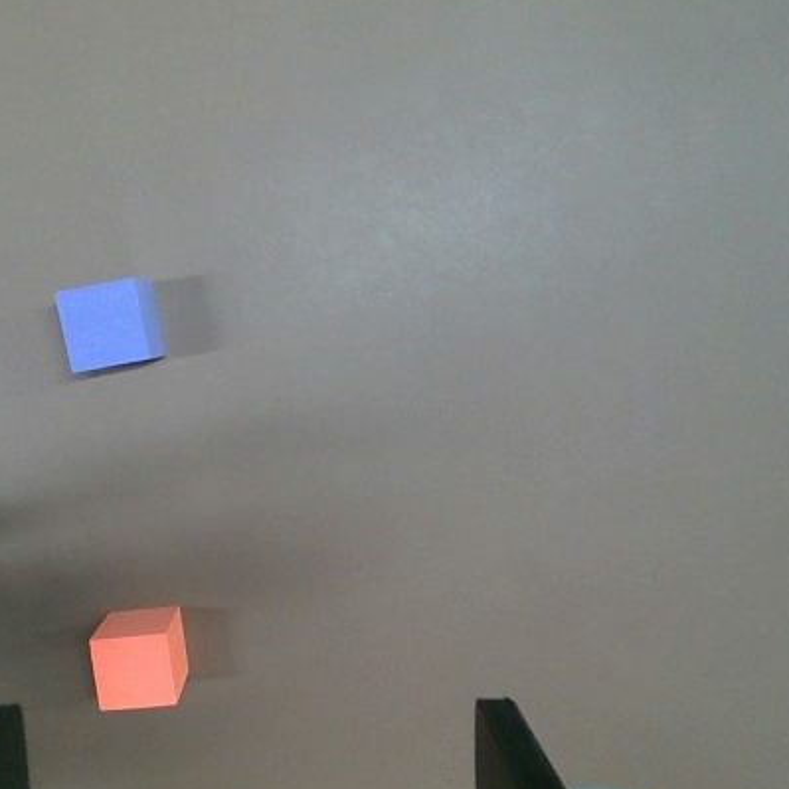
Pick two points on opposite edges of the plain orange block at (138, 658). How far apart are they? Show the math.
Physical span: about 7.5 cm
Endpoints: (134, 612), (143, 706)
Span in pixels = sqrt((143 - 134)^2 + (706 - 612)^2) = 94 px
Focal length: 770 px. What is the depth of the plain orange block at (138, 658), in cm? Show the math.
Distance = focal length * physical span / span in pixels = 770 * 7.5 / 94 = 61.4 cm
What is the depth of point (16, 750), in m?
0.146
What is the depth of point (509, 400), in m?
0.617
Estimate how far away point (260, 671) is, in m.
0.662
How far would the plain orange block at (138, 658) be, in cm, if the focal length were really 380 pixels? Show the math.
Distance = focal length * physical span / span in pixels = 380 * 7.5 / 94 = 30.3 cm
